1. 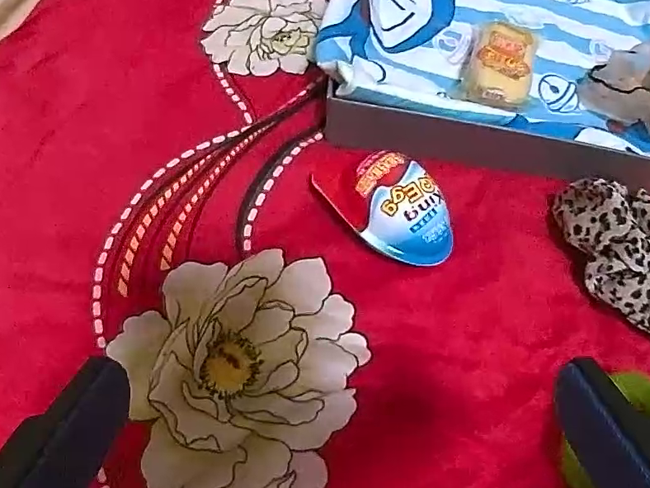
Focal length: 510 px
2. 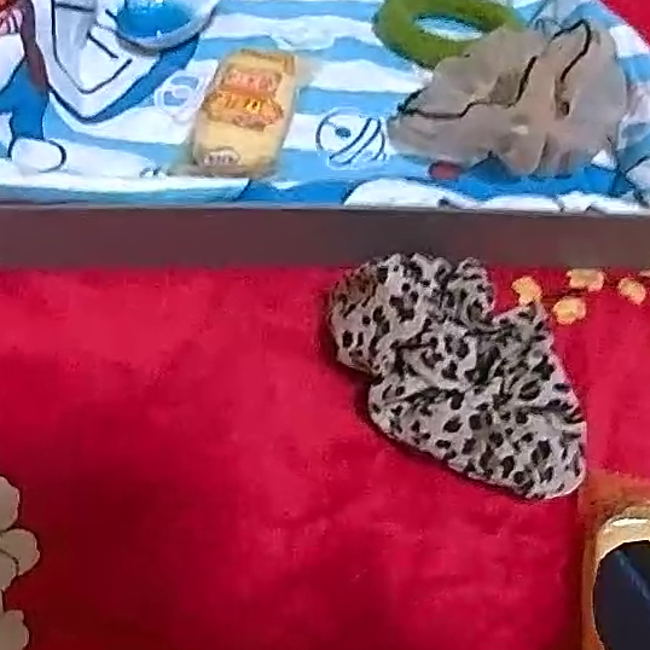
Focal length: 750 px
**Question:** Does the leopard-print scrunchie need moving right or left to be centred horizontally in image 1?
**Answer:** left

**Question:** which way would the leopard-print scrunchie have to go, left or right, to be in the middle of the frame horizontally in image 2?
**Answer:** left

